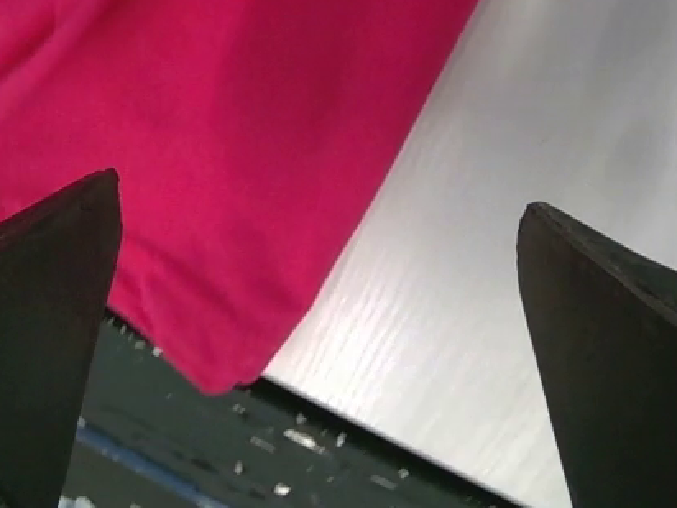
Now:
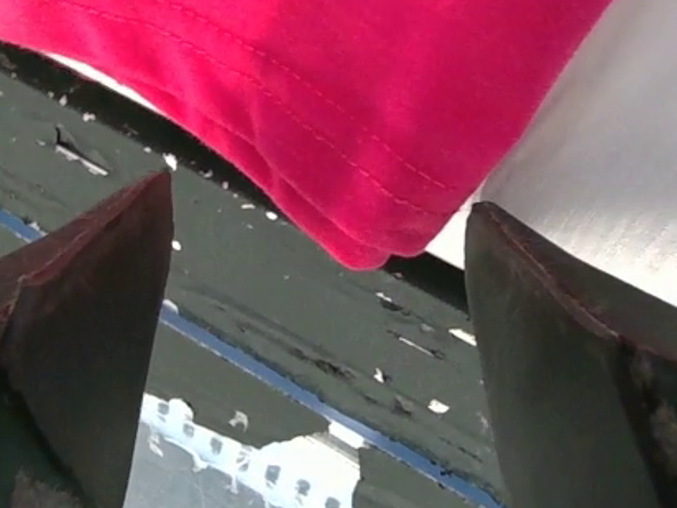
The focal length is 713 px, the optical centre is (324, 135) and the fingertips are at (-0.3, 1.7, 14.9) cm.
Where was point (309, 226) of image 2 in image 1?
[180, 365]
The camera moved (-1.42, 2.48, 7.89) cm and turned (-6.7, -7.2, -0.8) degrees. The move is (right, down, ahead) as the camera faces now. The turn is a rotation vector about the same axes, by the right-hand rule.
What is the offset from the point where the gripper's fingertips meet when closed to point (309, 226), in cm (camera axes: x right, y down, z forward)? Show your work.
In image 1: (180, 365)
Lens distortion: small
With the camera's turn undone = (180, 365) rotated by (6.7, 7.2, 0.8) degrees = (272, 271)
Parallax in y = 271 − 226 = 45 px
Pixels from centre = 271 − 135 = 136 px
Depth = (focal length × move down − pixels from centre × move ahead) / parallax = (713 × 2.48 − 136 × 7.89) / 45 = (1768.24 − 1073.04) / 45 = 695.2 / 45 = 15.4 cm
Right of the camera = (x − centre x) × depth / focal length = (309 − 324) × 15.4 / 713 = -0.3 cm
Down from the camera = (y − centre y) × depth / focal length = (226 − 135) × 15.4 / 713 = 2.0 cm
From the fingertips = (right, down, depth) − fingertips = (-0.3, 2.0, 15.4) − (-0.3, 1.7, 14.9) = (0.0, 0.3, 0.5) cm
If I closed now, would that point be between the fingertips? yes
